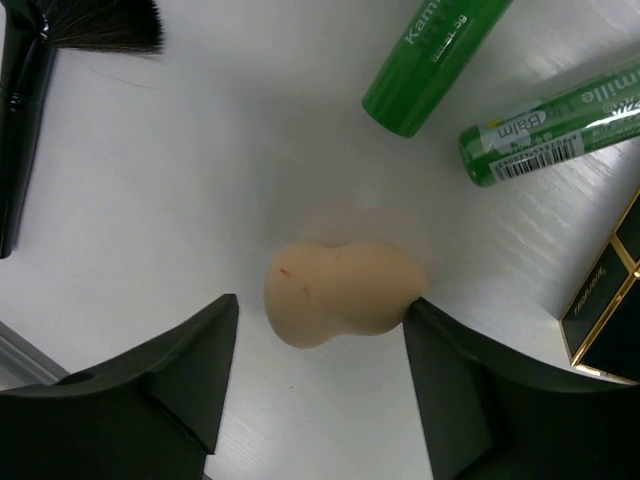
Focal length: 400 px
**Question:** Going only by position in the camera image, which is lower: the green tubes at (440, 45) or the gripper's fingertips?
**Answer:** the gripper's fingertips

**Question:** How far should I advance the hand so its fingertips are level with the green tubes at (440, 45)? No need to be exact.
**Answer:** 2 cm

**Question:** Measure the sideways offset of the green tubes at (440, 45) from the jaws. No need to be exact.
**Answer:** right: 3 cm

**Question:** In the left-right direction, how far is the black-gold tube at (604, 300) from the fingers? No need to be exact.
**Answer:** right: 8 cm

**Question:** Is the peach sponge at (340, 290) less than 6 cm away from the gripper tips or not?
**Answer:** yes

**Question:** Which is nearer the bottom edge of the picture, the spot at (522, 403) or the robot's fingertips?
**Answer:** the spot at (522, 403)

